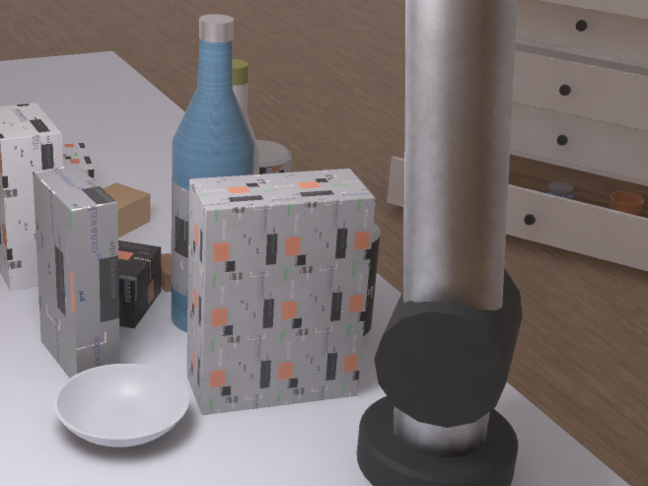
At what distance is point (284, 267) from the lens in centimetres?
94.7

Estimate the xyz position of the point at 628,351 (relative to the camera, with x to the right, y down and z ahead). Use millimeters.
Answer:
(632, 225, 2402)

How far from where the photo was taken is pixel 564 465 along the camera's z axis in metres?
0.958

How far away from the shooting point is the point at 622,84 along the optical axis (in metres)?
2.710

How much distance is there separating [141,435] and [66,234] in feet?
0.591

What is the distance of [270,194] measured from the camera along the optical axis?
3.072 feet

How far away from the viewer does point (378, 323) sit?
115.0 cm

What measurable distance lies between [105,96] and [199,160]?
28.64 inches

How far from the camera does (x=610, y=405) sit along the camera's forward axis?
2.213 m

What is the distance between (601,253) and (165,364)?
1.872 m

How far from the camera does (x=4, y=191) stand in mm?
1112

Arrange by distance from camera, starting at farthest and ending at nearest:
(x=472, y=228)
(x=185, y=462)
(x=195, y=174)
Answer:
(x=195, y=174), (x=185, y=462), (x=472, y=228)

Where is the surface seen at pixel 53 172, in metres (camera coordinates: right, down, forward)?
(-0.236, -0.062, 1.002)

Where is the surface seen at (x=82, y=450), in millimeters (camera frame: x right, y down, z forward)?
(-196, 168, 933)

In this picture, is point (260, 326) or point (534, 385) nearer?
point (260, 326)

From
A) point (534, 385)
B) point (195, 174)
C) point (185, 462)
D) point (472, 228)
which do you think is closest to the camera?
point (472, 228)

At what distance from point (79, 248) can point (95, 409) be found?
0.139m

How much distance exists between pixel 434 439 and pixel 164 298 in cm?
38.3

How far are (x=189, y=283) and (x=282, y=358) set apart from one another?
10.3cm

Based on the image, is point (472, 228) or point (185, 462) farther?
point (185, 462)

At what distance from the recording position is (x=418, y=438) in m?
0.898

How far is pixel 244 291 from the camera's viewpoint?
0.945 meters
